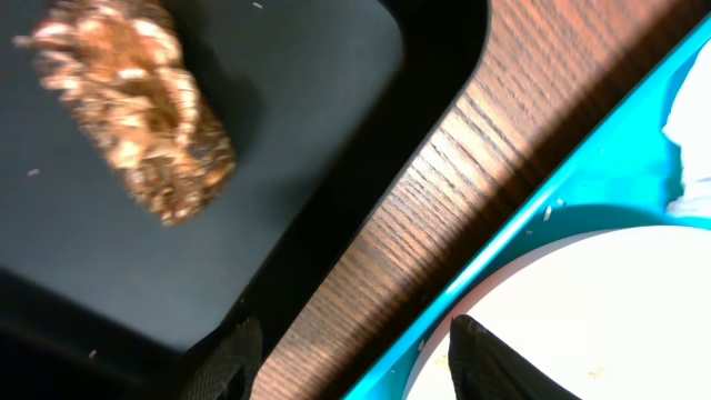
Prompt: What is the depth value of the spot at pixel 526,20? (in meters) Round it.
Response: About 0.13m

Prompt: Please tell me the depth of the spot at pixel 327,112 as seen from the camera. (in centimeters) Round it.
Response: About 13cm

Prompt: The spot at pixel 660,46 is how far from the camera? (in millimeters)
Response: About 141mm

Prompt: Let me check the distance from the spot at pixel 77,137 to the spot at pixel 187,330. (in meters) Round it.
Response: About 0.08m

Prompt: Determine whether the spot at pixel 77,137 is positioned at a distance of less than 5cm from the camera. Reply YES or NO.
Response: NO

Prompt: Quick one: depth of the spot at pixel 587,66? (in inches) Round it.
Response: About 5in

